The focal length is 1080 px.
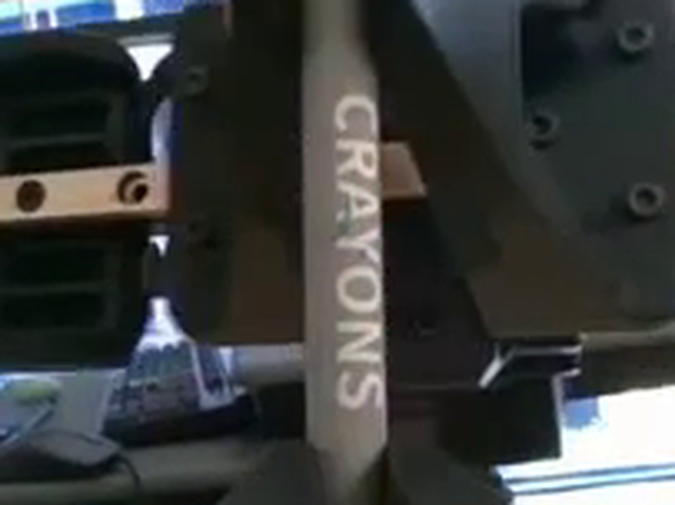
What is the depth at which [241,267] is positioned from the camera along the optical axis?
0.18 metres

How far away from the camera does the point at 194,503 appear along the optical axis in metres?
0.88

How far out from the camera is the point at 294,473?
9.5 cm

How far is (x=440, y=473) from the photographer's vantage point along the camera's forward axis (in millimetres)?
96

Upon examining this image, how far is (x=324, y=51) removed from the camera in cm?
11.3

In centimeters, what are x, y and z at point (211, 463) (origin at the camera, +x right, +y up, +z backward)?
(-10.8, -17.9, -89.9)

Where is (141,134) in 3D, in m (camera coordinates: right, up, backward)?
(-0.036, 0.021, -0.193)

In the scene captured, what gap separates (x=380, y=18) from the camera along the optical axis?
4.60 inches

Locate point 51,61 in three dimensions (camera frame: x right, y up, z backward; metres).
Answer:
(-0.052, 0.034, -0.192)

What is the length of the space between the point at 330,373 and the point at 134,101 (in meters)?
0.10

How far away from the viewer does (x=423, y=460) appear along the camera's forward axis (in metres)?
0.10

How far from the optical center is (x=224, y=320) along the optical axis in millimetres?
184

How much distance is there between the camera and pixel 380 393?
0.11 meters
